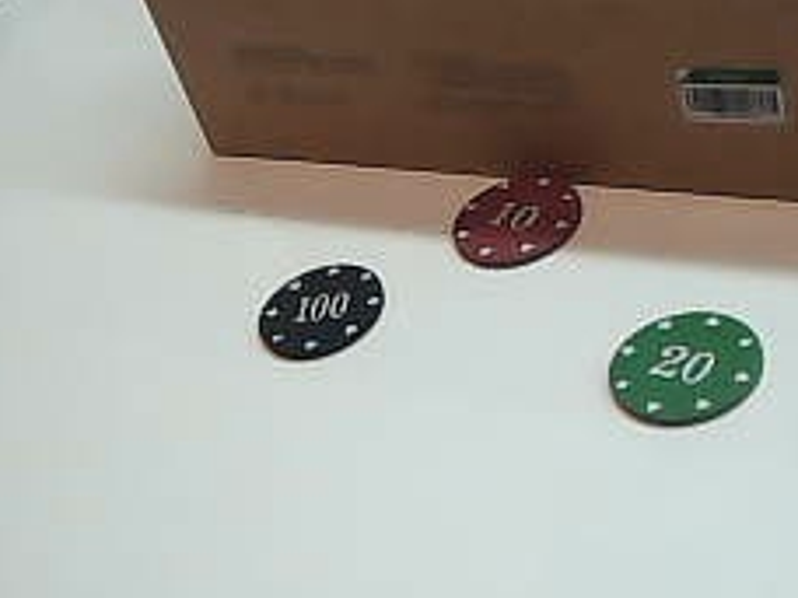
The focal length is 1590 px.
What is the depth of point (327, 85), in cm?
49.2
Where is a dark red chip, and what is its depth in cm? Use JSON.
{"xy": [512, 222], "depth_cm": 46.2}
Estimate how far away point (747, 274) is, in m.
0.418
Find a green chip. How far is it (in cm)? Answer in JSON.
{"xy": [684, 368], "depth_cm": 40.0}
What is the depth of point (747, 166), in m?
0.431
